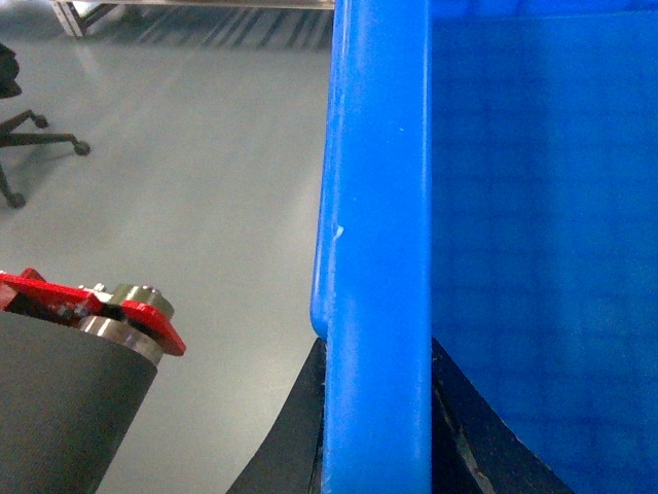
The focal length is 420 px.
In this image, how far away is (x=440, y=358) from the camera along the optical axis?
8.2 cm

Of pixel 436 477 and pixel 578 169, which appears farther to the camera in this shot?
pixel 578 169

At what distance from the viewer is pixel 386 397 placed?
0.061 m

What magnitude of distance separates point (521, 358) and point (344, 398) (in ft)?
0.573

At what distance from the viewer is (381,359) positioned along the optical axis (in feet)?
0.205

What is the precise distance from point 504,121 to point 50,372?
0.408 metres

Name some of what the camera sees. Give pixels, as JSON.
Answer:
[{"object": "metal frame leg", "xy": [77, 15]}]

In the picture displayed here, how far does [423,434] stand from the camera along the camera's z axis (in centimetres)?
6.1

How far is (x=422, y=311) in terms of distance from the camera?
0.208 feet

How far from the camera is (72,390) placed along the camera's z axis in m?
0.356

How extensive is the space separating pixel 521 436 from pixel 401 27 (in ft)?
0.646

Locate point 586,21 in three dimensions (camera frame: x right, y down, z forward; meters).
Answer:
(0.144, -0.135, 0.238)

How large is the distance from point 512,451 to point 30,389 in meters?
0.410

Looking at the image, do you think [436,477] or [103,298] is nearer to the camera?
[436,477]

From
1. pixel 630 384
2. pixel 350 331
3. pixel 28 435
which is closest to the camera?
pixel 350 331

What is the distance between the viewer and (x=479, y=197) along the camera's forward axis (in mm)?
228

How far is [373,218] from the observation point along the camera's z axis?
67 millimetres

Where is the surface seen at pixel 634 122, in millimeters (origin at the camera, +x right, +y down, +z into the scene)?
(165, -73, 227)
